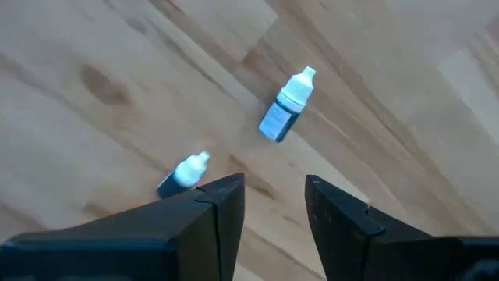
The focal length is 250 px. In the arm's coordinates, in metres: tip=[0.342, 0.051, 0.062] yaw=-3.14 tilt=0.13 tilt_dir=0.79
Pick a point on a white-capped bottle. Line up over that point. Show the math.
White-capped bottle: at (288, 105)
Going straight down, the gripper lands at: (279, 134)
Gap right in the picture ≈ 0.004 m
Gap up in the picture ≈ 0.018 m
Picture right, in the arm's axes = (cos(yaw), sin(yaw)) = (cos(-3.14), sin(-3.14)) = (-1.000, -0.002)
Picture up, in the arm's axes = (-sin(yaw), cos(yaw)) = (0.002, -1.000)
Move = gap right · picture right + gap up · picture up = 0.004 · (-1.000, -0.002) + 0.018 · (0.002, -1.000) = (-0.004, -0.018) m
New position = tip + move = (0.342, 0.051) + (-0.004, -0.018) = (0.338, 0.033) m
Distance to move = √((-0.004)² + (-0.018)²) = 0.018 m
Already lined up (within 0.02 m)? 0.018 < 0.02, so yes
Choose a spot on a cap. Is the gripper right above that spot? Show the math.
Cap: at (189, 170)
Going straight down, the gripper lands at: (279, 134)
Gap right in the picture ≈ -0.060 m
Gap up in the picture ≈ -0.030 m
Picture right, in the arm's axes = (cos(yaw), sin(yaw)) = (cos(-3.14), sin(-3.14)) = (-1.000, -0.002)
Picture up, in the arm's axes = (-sin(yaw), cos(yaw)) = (0.002, -1.000)
Move = gap right · picture right + gap up · picture up = -0.060 · (-1.000, -0.002) + (-0.030) · (0.002, -1.000) = (0.060, 0.030) m
New position = tip + move = (0.342, 0.051) + (0.060, 0.030) = (0.402, 0.081) m
Distance to move = √(0.060² + 0.030²) = 0.067 m
Lined up (within 0.02 m)? 0.067 ≥ 0.02, so no
